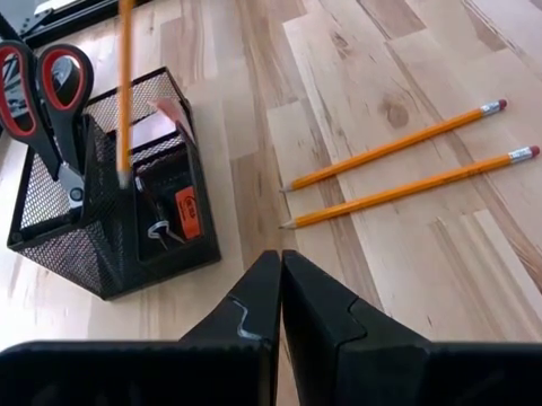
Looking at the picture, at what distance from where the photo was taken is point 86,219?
0.224m

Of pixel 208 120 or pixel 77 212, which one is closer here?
pixel 77 212

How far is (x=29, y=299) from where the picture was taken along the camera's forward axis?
0.319 metres

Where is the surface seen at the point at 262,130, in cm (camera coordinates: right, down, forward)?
(-0.9, -7.0, 35.5)

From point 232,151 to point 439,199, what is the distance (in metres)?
0.185

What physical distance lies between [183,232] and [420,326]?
190 mm

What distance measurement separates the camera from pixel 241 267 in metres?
0.282

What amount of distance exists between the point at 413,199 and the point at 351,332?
23.4cm

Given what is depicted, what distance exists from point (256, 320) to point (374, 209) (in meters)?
0.230

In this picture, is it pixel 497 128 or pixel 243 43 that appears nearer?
pixel 497 128

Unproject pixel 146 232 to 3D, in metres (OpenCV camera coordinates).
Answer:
(-0.099, 0.024, 0.284)

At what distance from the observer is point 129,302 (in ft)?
0.952

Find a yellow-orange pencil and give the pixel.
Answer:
(124, 91)

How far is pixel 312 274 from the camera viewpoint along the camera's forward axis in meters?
0.086

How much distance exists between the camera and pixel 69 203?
273 mm

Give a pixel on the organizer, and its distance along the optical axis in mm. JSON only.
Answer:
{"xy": [115, 230], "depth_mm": 258}

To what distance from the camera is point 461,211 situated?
0.260 m

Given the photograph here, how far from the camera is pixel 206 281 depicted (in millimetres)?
283
